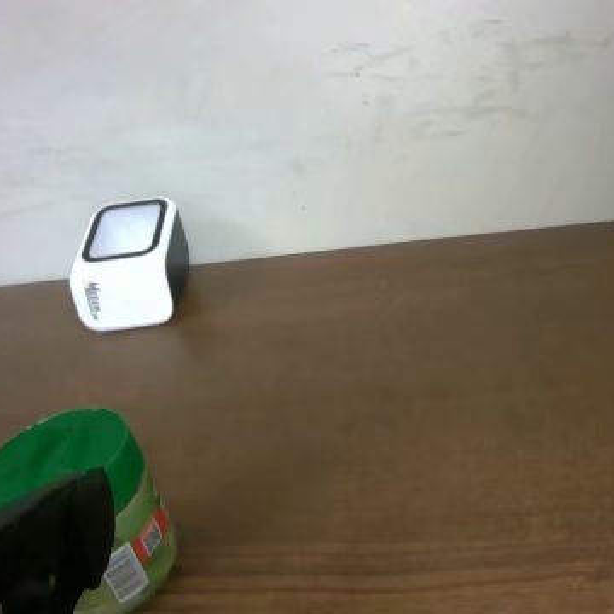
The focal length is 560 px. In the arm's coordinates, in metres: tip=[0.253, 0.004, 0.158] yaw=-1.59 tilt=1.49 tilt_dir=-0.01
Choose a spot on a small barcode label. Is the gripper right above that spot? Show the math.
Small barcode label: pixel (127, 579)
Going straight down, the gripper lands: below the image
Gap right in the image: about -0.132 m
Gap up in the image: about 0.094 m
Image right, in the arm's axes = (cos(yaw), sin(yaw)) = (cos(-1.59), sin(-1.59)) = (-0.019, -1.000)
Image up, in the arm's axes = (-sin(yaw), cos(yaw)) = (1.000, -0.019)
Move = gap right * image right + gap up * image up = -0.132 * (-0.019, -1.000) + 0.094 * (1.000, -0.019) = (0.097, 0.130) m
Goal = tip + move = (0.253, 0.004) + (0.097, 0.130) = (0.350, 0.134) m
Distance to move = sqrt(0.097^2 + 0.130^2) = 0.162 m
Lined up (within 0.02 m)? 0.162 >= 0.02, so no
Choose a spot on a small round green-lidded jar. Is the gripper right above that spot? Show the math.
Small round green-lidded jar: pixel (81, 440)
Going straight down, the gripper lands: below the image
Gap right in the image: about -0.147 m
Gap up in the image: about 0.127 m
Image right, in the arm's axes = (cos(yaw), sin(yaw)) = (cos(-1.59), sin(-1.59)) = (-0.019, -1.000)
Image up, in the arm's axes = (-sin(yaw), cos(yaw)) = (1.000, -0.019)
Move = gap right * image right + gap up * image up = -0.147 * (-0.019, -1.000) + 0.127 * (1.000, -0.019) = (0.130, 0.145) m
Goal = tip + move = (0.253, 0.004) + (0.130, 0.145) = (0.383, 0.149) m
Distance to move = sqrt(0.130^2 + 0.145^2) = 0.195 m
Lined up (within 0.02 m)? 0.195 >= 0.02, so no
